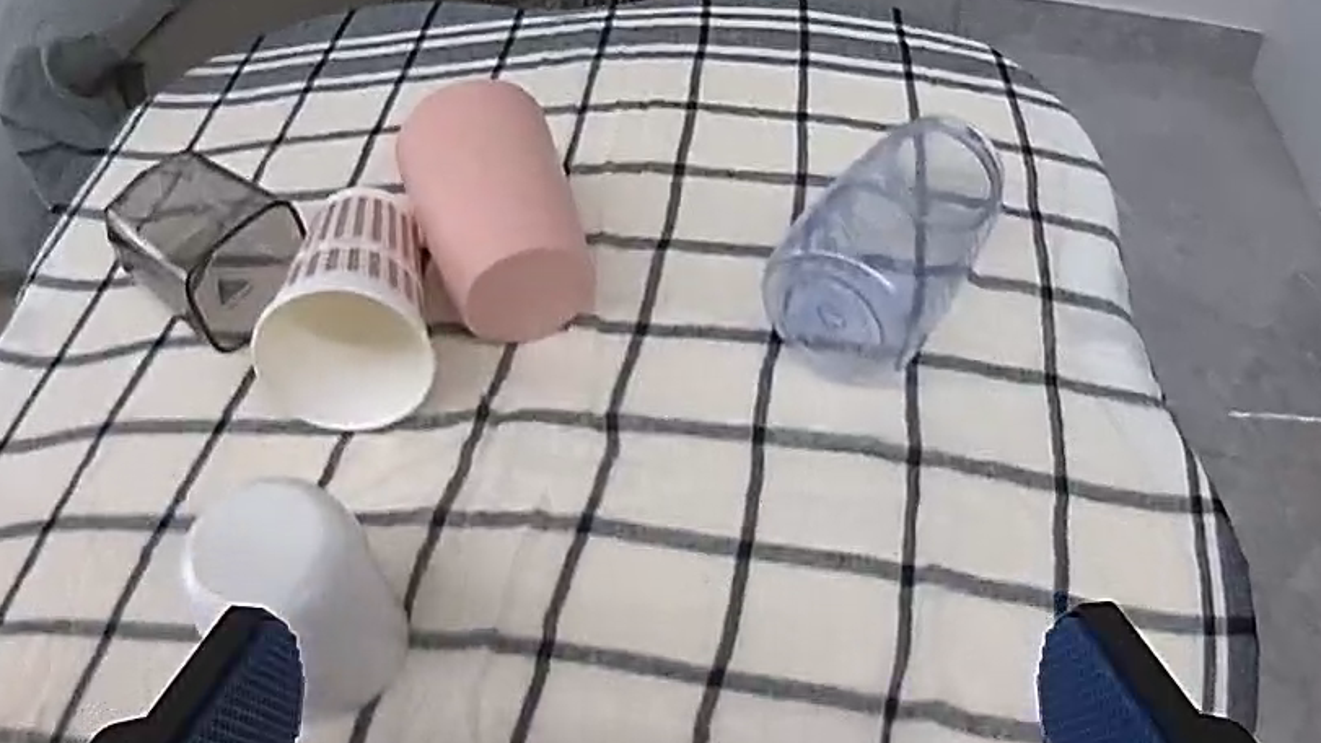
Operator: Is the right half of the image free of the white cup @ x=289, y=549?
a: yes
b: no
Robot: a: yes
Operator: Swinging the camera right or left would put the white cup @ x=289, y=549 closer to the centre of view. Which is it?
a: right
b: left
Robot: b: left
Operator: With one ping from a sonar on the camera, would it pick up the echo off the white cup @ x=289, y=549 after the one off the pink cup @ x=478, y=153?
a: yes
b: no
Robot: b: no
